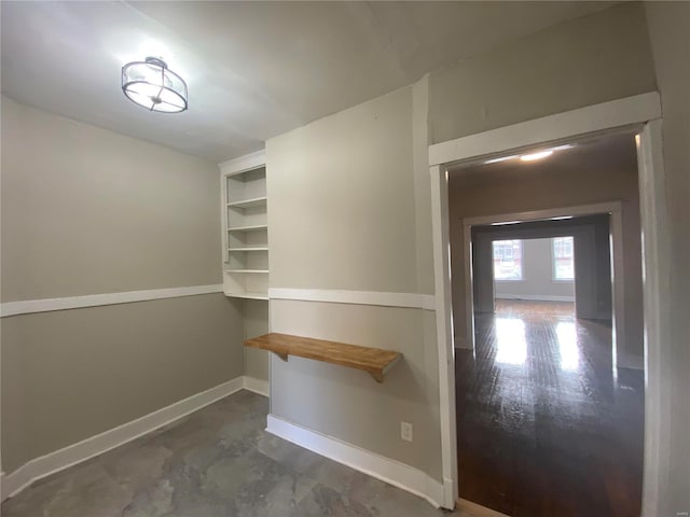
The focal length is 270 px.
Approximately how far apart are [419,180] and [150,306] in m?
2.47

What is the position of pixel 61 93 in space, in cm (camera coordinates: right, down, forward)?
(-175, -102, 168)

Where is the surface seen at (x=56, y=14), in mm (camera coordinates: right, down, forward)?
(-1212, -1026, 1144)

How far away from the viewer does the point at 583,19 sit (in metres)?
1.21

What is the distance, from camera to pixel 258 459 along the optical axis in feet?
6.40

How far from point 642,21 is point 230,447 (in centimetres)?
335

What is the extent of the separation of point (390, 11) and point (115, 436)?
3313 millimetres

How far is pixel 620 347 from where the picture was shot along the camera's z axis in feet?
11.4

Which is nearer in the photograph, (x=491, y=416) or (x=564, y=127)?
(x=564, y=127)

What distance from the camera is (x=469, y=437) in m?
2.14

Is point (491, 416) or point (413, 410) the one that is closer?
point (413, 410)

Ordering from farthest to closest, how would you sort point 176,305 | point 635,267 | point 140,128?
point 635,267 > point 176,305 > point 140,128

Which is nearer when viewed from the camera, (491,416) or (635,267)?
(491,416)

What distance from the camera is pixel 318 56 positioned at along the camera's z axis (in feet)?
4.65

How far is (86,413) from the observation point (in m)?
2.02

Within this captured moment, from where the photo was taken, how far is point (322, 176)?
80.3 inches

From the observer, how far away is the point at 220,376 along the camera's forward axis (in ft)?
9.53

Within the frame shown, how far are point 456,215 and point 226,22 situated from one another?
156 inches

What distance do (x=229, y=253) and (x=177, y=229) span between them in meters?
0.54

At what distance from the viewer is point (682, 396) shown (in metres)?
1.01

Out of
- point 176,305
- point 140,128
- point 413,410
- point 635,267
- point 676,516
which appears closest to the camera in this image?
point 676,516

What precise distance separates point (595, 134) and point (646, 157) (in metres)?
0.21

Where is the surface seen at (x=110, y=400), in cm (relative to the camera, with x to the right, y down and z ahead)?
(-184, 111, 214)
